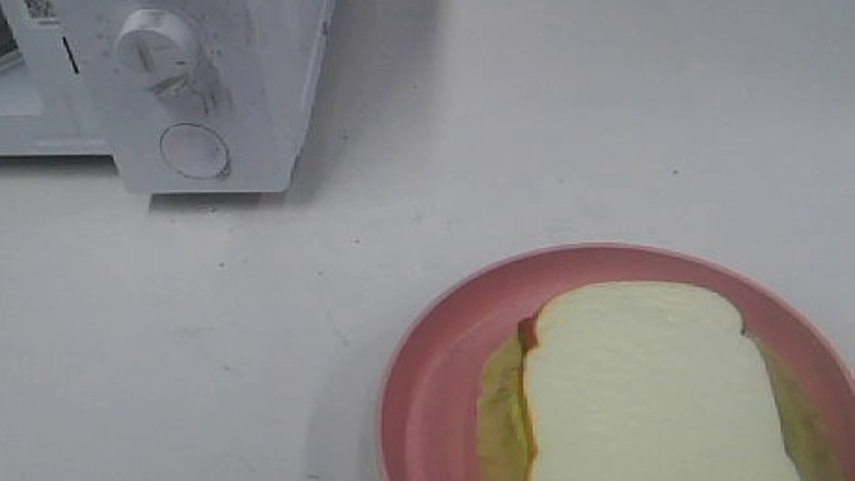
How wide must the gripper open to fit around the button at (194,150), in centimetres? 3.5 cm or so.
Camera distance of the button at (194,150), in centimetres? 50.1 cm.
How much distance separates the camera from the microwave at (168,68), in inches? Roughly 17.5 in from the viewpoint.
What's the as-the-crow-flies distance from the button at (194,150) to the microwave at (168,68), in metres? About 0.062 m.
